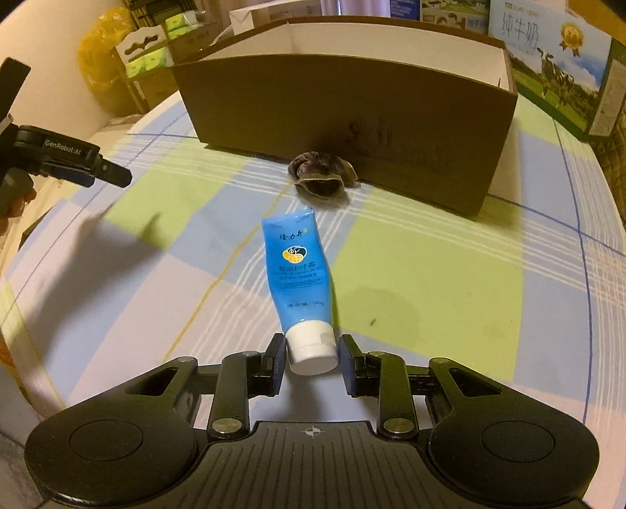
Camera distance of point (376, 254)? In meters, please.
0.216 meters.
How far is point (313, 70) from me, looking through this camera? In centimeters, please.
18.7 centimeters.
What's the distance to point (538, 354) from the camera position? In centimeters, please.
15.3 centimeters.
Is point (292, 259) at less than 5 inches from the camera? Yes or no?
No.
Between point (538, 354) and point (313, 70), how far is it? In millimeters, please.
265 millimeters.
